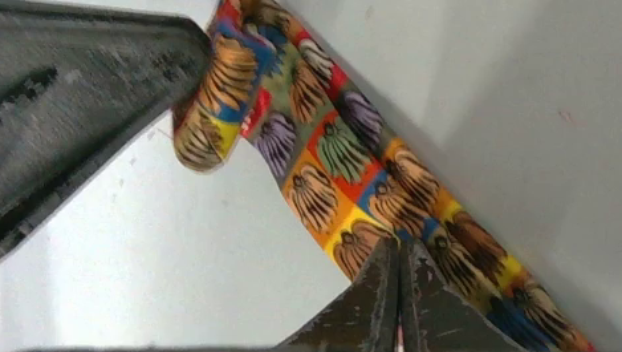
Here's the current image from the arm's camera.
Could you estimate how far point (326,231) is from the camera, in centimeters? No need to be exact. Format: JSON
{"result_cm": 17}

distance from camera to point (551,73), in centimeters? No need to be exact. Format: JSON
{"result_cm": 12}

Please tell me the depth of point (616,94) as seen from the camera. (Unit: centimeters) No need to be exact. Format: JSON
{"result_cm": 11}

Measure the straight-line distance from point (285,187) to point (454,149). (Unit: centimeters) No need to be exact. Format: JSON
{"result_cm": 6}

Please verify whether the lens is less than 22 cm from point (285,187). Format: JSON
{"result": true}

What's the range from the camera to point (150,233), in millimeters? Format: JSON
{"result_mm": 246}

